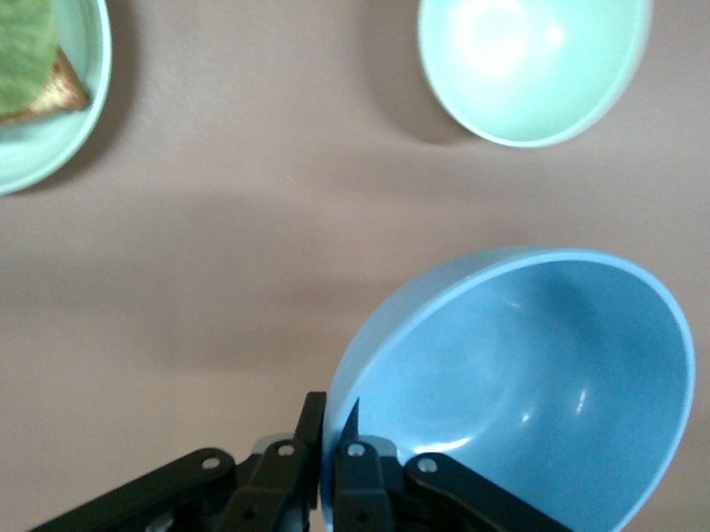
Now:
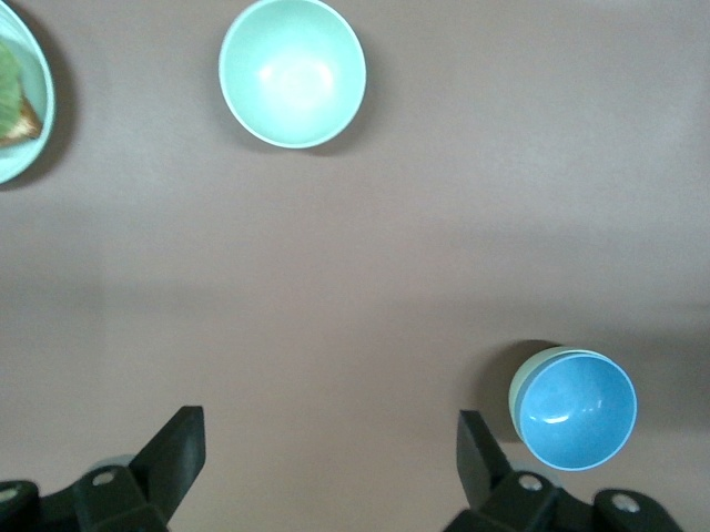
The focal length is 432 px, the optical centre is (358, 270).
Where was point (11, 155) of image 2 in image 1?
[32, 139]
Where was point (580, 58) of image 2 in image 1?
out of view
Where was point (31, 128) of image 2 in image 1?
[70, 94]
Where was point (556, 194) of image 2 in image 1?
out of view
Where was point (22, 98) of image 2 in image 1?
[56, 43]
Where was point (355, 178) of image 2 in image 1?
[550, 185]
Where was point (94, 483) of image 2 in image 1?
on the gripper
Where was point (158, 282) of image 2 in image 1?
[260, 327]
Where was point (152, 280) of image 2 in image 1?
[252, 326]
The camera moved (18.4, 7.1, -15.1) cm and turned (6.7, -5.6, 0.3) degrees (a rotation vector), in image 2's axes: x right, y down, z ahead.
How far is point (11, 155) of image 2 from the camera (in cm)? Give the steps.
Same point in image 1: (32, 139)
Lens distortion: small
Without the rotation = (32, 139) rotated by (-6.7, 5.6, -0.3) degrees = (101, 200)
Disparity in x = 101 − 11 = 90 px
Pixels from centre = 101 − 358 = -257 px
Depth = (focal length × move right − pixels from centre × move ahead) ÷ disparity = (432 × 18.4 − (-257) × (-15.1)) ÷ 90 = (7948.8 − 3880.7) ÷ 90 = 4068.1 ÷ 90 = 45.2 cm
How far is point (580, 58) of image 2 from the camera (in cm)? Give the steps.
Same point in image 1: out of view, so can't triangulate
Estimated depth ≈ 45.8 cm
